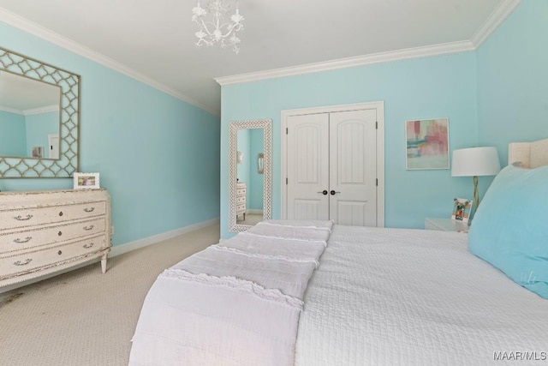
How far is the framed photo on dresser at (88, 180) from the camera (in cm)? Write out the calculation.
Edges: (73, 180), (99, 180)
Real size ≈ 30.6 cm
Apparent size = 99 - 73 = 26 px
Focal length ≈ 230 px
Distance = focal length * real size / apparent size = 230 * 30.6 / 26 = 270.7 cm
